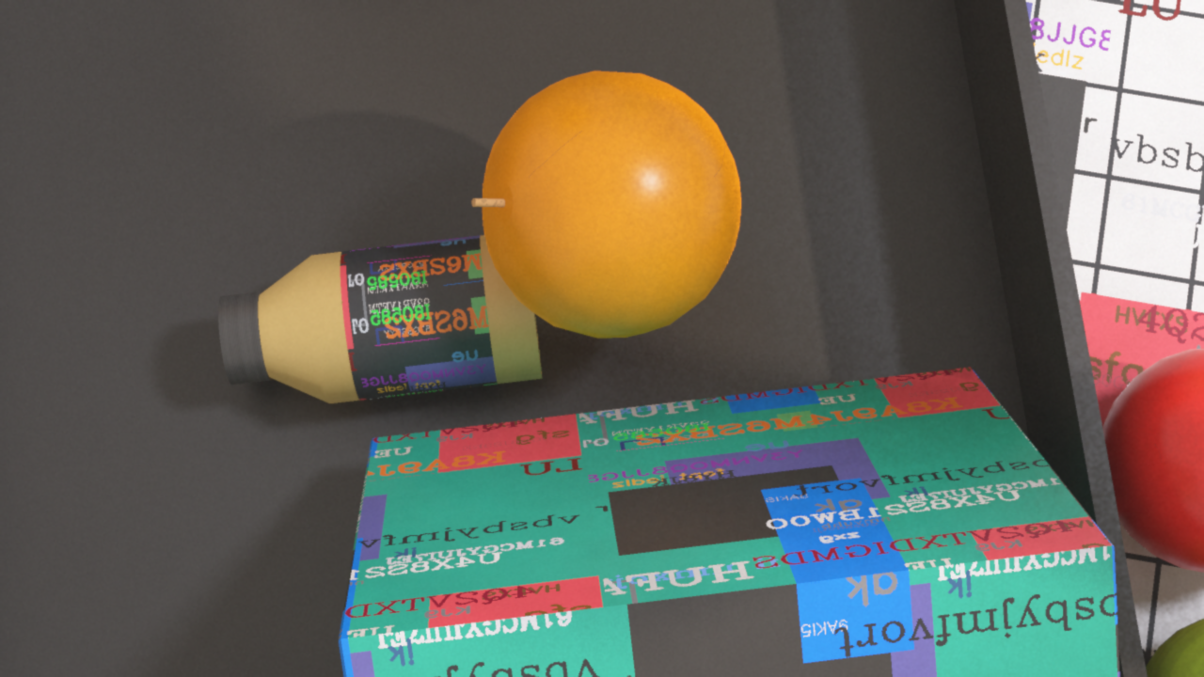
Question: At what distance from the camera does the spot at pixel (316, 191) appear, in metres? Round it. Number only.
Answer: 0.74

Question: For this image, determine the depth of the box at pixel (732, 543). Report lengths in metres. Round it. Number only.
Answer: 0.56

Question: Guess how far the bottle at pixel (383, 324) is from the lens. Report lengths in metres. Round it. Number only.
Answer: 0.68

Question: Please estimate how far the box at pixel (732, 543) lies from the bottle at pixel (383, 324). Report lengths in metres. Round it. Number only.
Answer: 0.17

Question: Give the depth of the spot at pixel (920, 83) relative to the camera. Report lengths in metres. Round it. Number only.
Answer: 0.75

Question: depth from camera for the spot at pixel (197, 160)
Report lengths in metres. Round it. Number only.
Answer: 0.74

